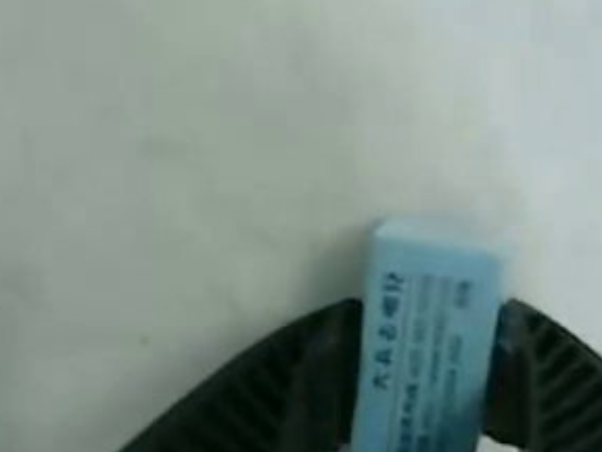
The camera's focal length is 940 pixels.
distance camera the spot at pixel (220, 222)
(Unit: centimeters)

About 15 centimetres

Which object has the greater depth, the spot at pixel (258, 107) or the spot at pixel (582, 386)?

The spot at pixel (258, 107)

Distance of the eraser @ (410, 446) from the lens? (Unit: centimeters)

About 13 centimetres

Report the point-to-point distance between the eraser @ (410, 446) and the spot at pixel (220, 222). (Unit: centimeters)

About 5 centimetres

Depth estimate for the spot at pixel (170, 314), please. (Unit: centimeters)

About 16 centimetres

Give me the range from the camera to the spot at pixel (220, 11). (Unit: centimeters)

About 14 centimetres

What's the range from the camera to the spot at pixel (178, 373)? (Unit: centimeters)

About 16 centimetres

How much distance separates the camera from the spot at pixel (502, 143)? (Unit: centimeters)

About 14 centimetres

